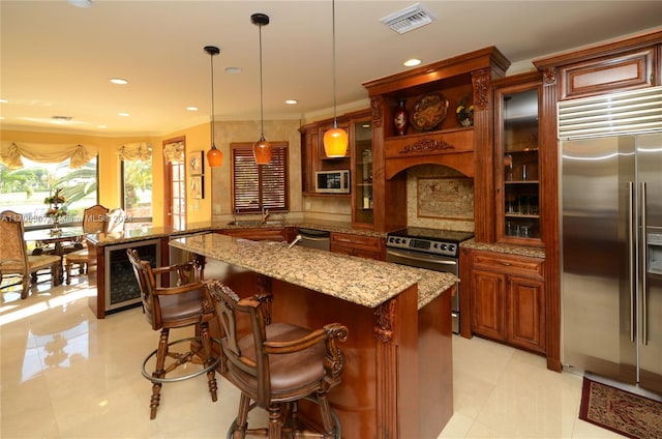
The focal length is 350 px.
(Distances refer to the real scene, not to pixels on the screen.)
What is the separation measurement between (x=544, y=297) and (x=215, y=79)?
3940 mm

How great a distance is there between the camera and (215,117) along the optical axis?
5836 mm

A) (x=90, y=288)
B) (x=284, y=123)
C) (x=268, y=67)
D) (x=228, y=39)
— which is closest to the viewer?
(x=228, y=39)

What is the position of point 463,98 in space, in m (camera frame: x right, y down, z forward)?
(1.43, -1.30, 3.74)

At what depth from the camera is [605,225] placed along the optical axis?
8.31 feet

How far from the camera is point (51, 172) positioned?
7.04 m

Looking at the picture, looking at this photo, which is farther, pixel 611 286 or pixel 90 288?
pixel 90 288

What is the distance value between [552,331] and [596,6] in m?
2.43

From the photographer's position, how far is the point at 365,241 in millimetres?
4281

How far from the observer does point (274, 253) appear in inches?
93.3

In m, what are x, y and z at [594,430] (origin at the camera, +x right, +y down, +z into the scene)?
(1.61, 1.29, 2.13)

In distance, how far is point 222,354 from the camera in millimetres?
1747

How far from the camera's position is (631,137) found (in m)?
2.41

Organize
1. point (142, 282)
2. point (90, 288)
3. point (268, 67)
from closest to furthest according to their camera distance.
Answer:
point (142, 282), point (268, 67), point (90, 288)

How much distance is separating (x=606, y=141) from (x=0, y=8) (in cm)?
432

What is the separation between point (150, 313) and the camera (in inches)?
87.0

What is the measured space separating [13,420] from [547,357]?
3898mm

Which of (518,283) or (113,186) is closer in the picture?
(518,283)

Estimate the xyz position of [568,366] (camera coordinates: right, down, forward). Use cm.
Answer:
(189, 117, 277)

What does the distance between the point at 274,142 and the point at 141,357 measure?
12.5 feet

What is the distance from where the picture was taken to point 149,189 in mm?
7840

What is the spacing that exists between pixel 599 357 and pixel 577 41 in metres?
2.62

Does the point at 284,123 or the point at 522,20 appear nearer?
the point at 522,20
